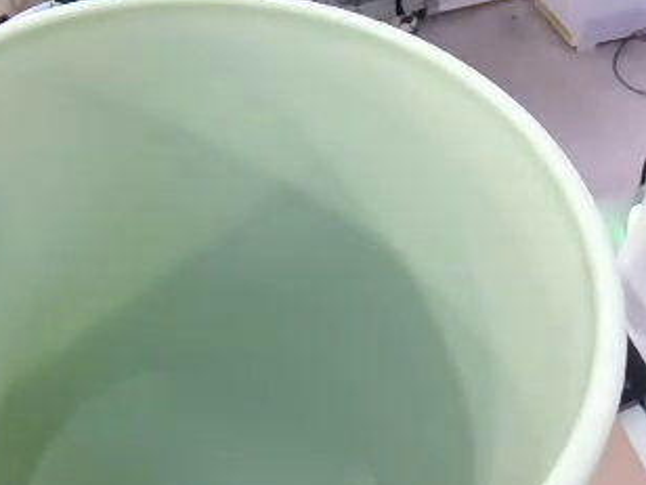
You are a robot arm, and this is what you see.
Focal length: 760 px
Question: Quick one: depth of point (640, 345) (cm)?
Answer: 62.4 cm.

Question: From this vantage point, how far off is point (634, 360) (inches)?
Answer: 24.4 in.

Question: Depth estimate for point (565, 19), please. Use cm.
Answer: 199.8 cm.

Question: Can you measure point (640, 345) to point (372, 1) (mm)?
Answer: 1619 mm.

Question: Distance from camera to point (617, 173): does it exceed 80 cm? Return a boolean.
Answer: True

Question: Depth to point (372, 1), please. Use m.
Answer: 2.048 m.

